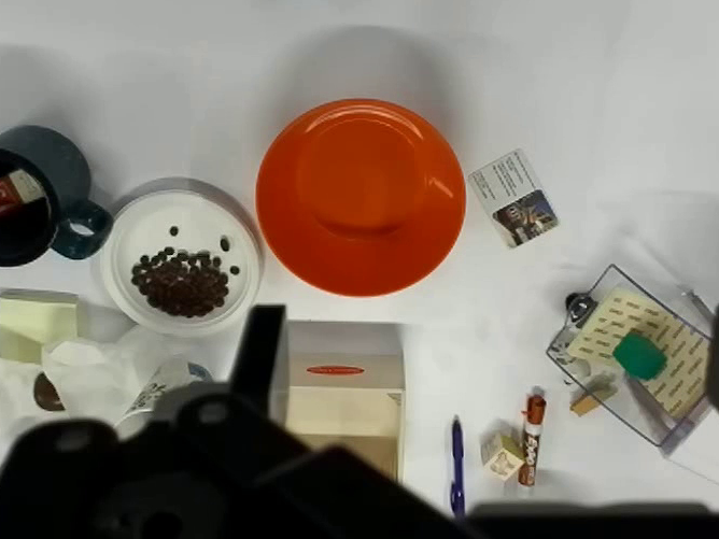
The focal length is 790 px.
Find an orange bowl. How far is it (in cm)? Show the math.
Location: (362, 197)
Opposite edges: (254, 197), (466, 197)
Size in pixels = 466 - 254 = 212 px
True size ≈ 17.7 cm
Distance from the camera = focal length · true size / size in pixels = 790 · 17.7 / 212 = 66.0 cm
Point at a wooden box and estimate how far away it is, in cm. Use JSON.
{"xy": [346, 371], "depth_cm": 74.2}
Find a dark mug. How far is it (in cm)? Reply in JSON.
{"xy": [50, 157], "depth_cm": 65.6}
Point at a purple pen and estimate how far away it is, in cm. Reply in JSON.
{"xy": [457, 468], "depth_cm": 81.7}
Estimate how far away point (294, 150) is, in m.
0.675
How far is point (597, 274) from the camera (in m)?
0.725
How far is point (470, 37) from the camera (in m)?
0.644
